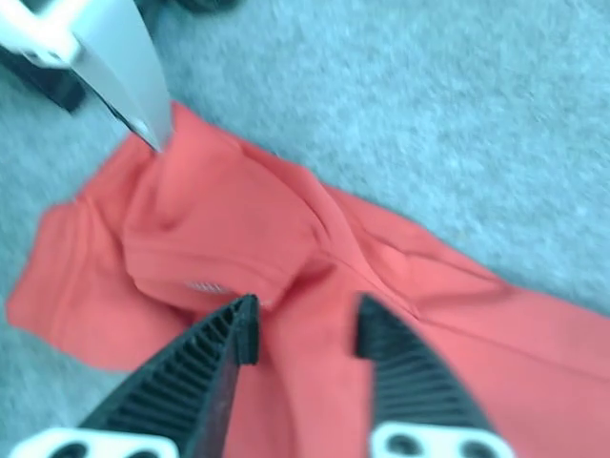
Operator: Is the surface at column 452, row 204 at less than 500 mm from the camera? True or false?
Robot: True.
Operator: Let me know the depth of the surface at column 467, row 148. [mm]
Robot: I'd say 240 mm.
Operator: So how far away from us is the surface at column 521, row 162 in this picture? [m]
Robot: About 0.236 m.
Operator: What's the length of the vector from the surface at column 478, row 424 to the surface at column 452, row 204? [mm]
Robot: About 163 mm.
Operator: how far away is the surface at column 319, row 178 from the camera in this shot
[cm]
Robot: About 23.8 cm.
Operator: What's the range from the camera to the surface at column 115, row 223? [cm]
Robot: 20.3 cm, roughly.
